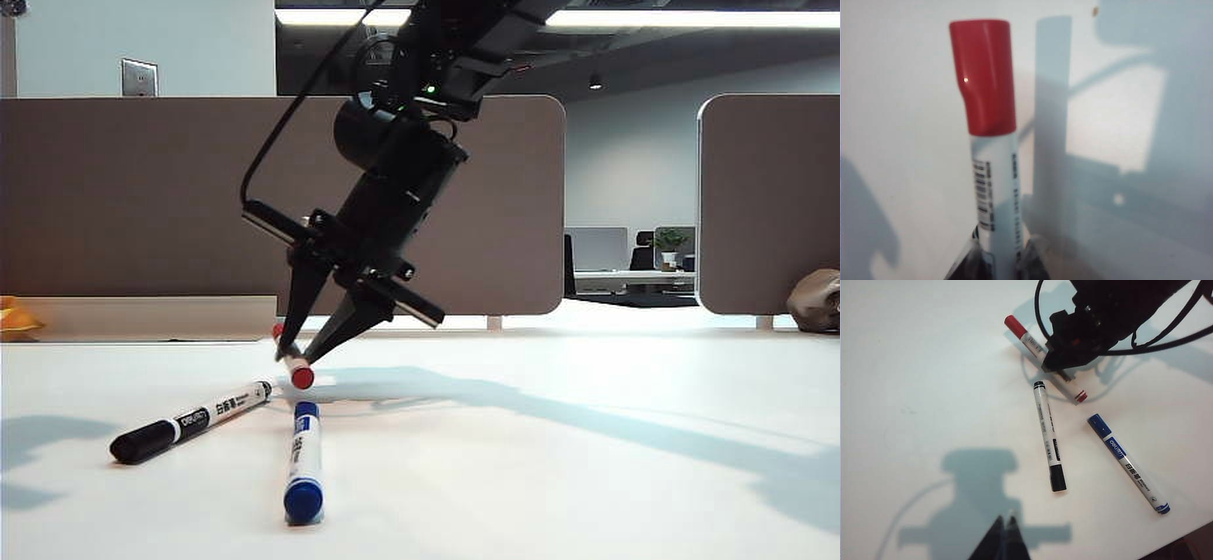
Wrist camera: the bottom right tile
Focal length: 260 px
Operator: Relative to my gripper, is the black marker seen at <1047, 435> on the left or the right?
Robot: right
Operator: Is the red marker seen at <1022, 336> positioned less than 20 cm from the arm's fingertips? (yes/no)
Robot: no
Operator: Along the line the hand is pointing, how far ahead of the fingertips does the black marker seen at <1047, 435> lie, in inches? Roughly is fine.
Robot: 9
